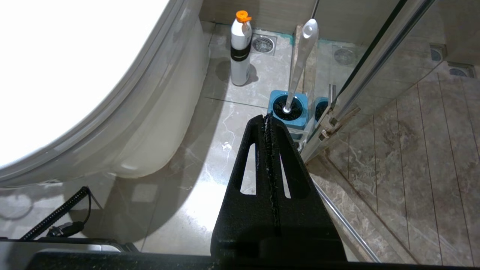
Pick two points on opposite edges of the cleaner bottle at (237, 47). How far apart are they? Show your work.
True span: about 6.0 cm
Endpoints: (230, 47), (250, 48)
Span in pixels = sqrt((250 - 230)^2 + (48 - 47)^2) = 20 px
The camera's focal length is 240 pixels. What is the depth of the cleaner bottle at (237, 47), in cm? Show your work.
Distance from the camera = focal length * true span / span in pixels = 240 * 6.0 / 20 = 72.0 cm
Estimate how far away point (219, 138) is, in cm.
77.1
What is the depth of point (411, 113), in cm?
80.0
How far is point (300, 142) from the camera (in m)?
0.652
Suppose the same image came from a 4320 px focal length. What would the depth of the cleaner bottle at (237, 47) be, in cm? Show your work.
Distance from the camera = focal length * true span / span in pixels = 4320 * 6.0 / 20 = 1296.0 cm
